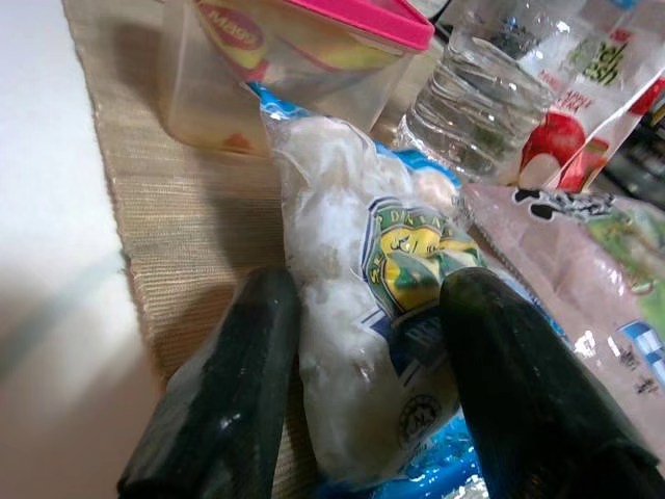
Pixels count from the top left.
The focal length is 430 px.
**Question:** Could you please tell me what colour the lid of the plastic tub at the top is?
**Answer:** The lid is pink.

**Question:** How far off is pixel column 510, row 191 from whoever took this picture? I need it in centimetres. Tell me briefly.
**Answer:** 19.9 cm.

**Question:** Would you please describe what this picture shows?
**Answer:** Two dark gripper fingers are around a clear and blue plastic package with whitish contents, on a woven tan mat with a pink-lidded tub, a clear plastic bottle and other packaging nearby.

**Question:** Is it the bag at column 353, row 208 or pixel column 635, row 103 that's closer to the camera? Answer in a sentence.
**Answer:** The bag at column 353, row 208 is closest.

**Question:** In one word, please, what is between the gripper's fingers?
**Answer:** Package

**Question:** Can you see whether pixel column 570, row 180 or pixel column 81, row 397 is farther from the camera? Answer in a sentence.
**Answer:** Pixel column 570, row 180 is further away.

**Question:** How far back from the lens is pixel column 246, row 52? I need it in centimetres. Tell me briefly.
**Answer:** Looks like 13.4 cm.

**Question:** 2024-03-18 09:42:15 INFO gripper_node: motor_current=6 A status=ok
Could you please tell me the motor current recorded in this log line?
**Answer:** The recorded motor current is 6 A.

